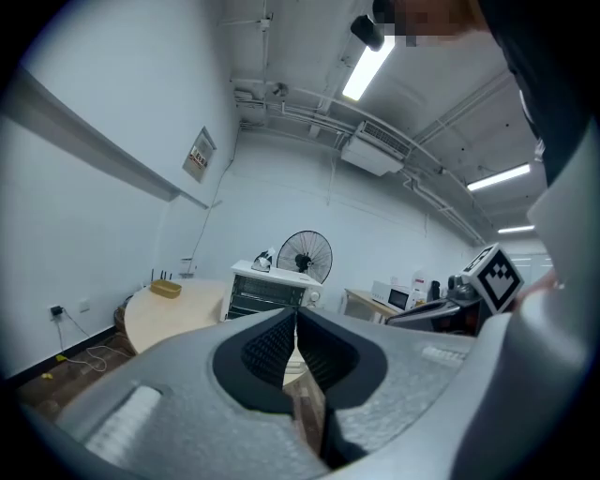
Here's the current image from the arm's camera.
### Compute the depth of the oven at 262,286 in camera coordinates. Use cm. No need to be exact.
81 centimetres

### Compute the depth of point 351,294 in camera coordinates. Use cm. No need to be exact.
197 centimetres

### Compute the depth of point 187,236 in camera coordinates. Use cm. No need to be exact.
158 centimetres

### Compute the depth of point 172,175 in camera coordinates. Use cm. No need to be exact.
102 centimetres

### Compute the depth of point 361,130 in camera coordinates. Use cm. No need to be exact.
159 centimetres

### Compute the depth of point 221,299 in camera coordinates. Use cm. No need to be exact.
77 centimetres

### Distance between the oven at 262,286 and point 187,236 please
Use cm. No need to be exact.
147 centimetres

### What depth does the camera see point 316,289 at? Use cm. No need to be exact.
63 centimetres

